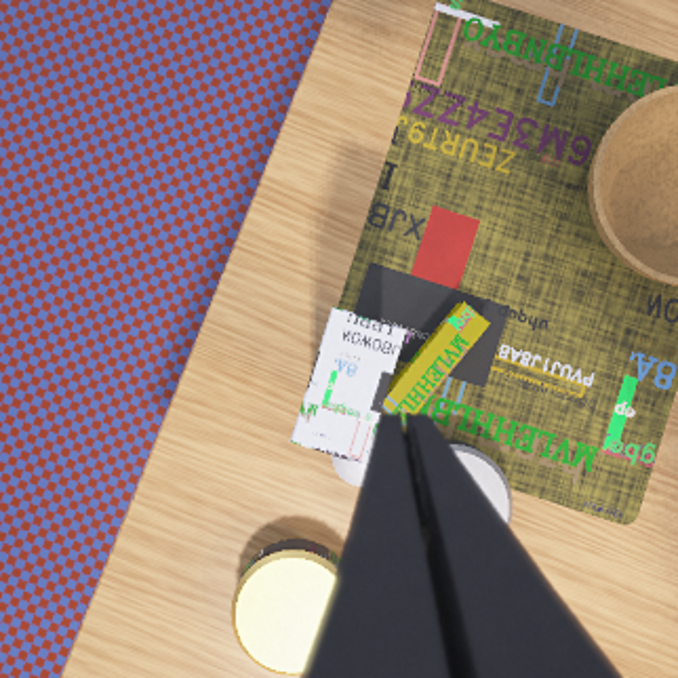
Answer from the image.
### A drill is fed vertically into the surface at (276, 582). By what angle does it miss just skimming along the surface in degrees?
90°

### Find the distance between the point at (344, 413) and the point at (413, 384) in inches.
7in

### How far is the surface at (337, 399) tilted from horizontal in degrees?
0°

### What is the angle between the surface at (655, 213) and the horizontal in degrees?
0°

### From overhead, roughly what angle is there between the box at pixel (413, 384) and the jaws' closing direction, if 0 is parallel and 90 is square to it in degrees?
51°

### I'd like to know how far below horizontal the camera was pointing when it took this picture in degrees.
90°

